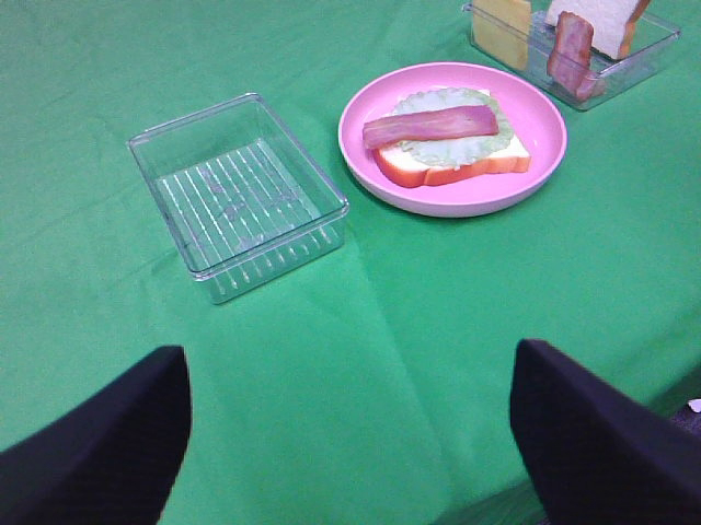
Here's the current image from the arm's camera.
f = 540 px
Input: Report the depth value at the open-faced sandwich near column 446, row 136.
Output: 50 cm
Input: Relative to the gripper, how far over to the left or right is the open-faced sandwich near column 446, row 136?
Output: right: 10 cm
